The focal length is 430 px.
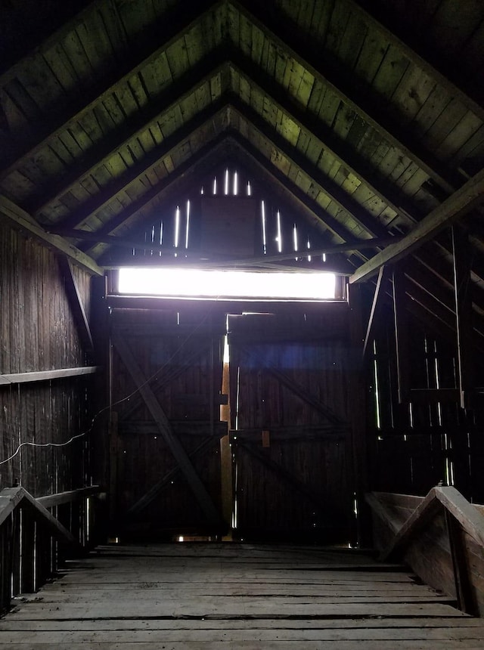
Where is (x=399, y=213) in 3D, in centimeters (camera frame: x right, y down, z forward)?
(158, -112, 432)

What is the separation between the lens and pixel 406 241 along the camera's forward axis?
4.59m

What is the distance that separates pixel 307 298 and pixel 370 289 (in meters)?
0.93

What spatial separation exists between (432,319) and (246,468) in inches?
134

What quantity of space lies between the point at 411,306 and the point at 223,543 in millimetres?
4180

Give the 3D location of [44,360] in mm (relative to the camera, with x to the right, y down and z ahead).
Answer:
(-2020, 368, 4434)

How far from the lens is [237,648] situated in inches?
85.9

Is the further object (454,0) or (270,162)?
(270,162)

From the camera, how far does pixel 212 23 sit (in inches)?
148

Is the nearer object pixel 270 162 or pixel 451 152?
pixel 451 152

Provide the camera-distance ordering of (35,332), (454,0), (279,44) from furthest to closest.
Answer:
(35,332) > (279,44) > (454,0)

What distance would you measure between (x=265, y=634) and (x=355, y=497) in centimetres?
425

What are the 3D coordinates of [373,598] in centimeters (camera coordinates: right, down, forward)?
(96, 200, 316)

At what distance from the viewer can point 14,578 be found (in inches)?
133

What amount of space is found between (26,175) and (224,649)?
380cm

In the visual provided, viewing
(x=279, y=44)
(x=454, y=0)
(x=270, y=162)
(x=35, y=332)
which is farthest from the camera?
(x=270, y=162)

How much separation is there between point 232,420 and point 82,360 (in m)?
2.27

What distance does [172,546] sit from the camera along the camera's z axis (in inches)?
214

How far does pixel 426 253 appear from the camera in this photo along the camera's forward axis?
15.8 ft

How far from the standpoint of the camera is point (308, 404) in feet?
21.0

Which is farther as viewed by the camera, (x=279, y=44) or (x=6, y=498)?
(x=279, y=44)

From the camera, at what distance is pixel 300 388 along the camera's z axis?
21.0ft

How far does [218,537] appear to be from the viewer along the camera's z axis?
618 centimetres
